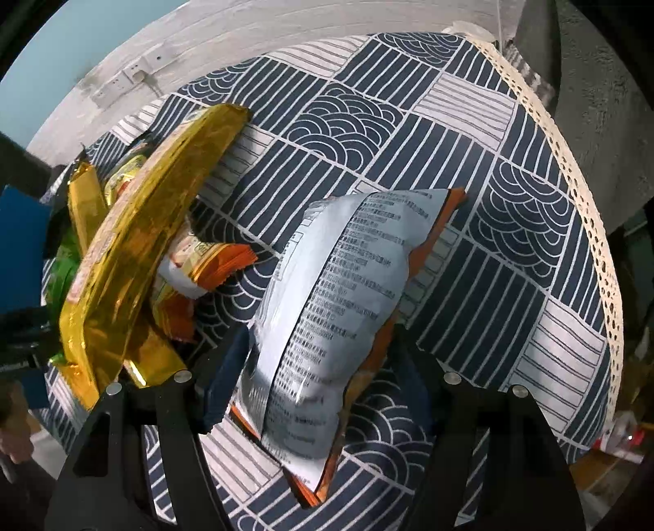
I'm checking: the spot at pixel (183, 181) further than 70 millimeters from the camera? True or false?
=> true
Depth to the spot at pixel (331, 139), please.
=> 168 millimeters
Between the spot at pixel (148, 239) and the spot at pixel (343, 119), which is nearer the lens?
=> the spot at pixel (148, 239)
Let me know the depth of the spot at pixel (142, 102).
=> 564 millimeters
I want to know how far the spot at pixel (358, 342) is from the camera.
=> 85 millimeters
